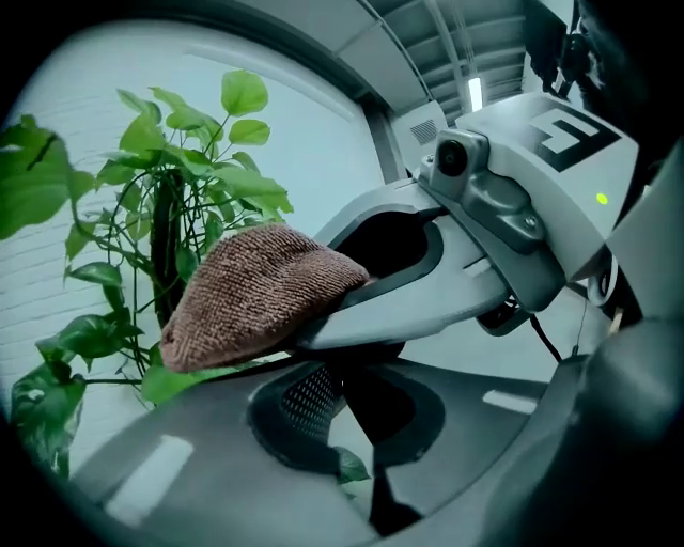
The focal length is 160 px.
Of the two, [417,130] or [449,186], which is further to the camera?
[417,130]

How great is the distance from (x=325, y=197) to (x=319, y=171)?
0.211 m

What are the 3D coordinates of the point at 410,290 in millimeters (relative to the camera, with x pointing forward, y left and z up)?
(78, -34, -10)

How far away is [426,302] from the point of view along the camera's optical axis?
7.3 cm

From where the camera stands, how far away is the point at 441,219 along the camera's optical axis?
9.0 cm

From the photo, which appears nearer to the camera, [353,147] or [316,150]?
[316,150]

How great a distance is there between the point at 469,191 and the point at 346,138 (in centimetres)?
185.5

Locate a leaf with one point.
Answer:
[159,381]

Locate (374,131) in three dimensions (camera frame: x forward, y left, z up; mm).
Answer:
(1760, -426, 1889)

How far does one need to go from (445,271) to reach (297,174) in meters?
1.126

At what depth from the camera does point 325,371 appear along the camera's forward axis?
0.224 feet

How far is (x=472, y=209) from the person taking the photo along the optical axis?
0.251ft

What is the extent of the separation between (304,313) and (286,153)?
3.866 feet

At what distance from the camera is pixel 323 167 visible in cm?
111.1

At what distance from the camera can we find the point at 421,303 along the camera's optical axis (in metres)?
0.074

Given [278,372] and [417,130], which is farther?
[417,130]

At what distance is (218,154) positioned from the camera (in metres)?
0.321

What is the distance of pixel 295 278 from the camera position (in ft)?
0.236
